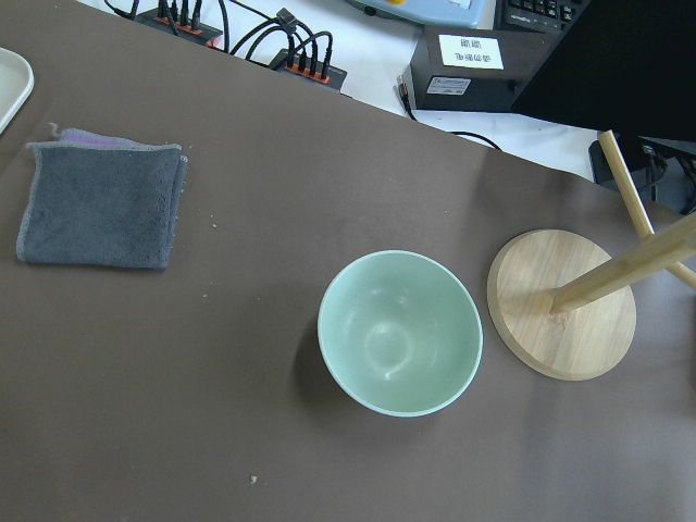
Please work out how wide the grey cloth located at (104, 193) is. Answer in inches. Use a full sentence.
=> In reality, the grey cloth located at (104, 193) is 5.0 in wide.
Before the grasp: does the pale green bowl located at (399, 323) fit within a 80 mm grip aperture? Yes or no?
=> no
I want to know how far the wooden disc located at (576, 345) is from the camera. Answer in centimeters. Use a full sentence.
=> From the lens, the wooden disc located at (576, 345) is about 46.9 cm away.
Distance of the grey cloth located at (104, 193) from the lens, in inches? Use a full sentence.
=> Measured from the camera, the grey cloth located at (104, 193) is 17.8 in away.
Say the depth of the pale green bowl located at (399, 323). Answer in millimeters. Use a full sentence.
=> The z-distance from the camera to the pale green bowl located at (399, 323) is 447 mm.
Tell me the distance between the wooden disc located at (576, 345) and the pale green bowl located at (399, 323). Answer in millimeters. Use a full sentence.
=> Measured point to point, the wooden disc located at (576, 345) and the pale green bowl located at (399, 323) are 170 mm apart.
